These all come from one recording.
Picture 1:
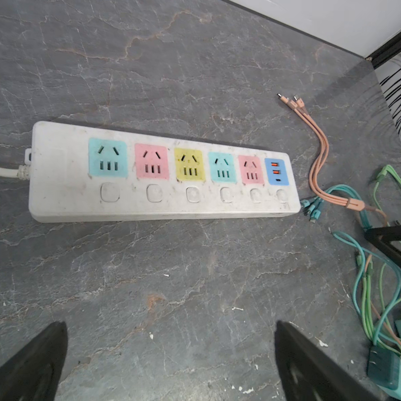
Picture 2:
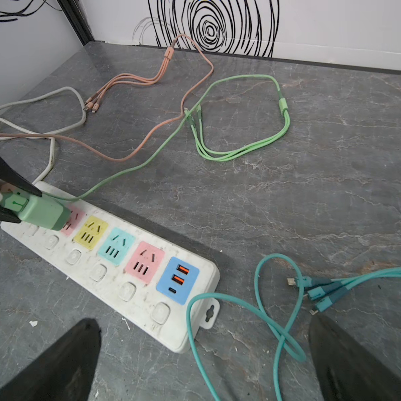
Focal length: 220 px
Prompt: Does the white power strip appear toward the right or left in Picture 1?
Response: Left

